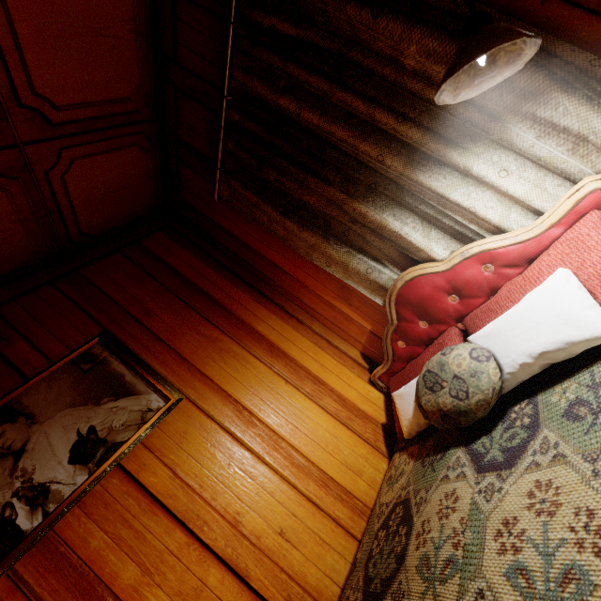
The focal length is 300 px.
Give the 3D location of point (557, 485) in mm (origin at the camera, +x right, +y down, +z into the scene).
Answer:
(644, 463, 753)

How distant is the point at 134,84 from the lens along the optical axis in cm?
172

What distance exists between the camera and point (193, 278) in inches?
87.6

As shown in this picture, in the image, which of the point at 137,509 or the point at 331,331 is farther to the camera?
the point at 331,331

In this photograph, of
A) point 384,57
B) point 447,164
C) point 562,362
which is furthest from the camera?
point 447,164

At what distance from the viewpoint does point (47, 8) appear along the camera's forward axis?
1.26m

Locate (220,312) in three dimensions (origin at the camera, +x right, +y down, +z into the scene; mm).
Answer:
(-564, 82, 2109)

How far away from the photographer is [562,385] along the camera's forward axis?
0.93 metres

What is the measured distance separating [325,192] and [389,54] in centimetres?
58

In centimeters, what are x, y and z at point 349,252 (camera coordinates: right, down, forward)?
(28, -28, 172)

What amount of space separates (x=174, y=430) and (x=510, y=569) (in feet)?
4.76

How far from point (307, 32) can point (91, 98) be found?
120 centimetres

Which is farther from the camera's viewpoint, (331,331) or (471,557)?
(331,331)

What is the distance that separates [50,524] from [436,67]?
2274 millimetres

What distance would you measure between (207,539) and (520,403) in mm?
1424

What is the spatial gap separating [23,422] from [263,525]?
48.4 inches

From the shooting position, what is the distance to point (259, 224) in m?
1.92

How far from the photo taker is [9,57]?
4.10ft

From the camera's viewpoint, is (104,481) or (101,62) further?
(101,62)

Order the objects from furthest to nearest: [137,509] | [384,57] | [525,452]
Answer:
1. [137,509]
2. [384,57]
3. [525,452]

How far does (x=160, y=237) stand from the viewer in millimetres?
2377

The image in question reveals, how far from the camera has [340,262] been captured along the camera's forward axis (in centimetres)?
175

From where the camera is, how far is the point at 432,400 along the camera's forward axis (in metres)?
1.24
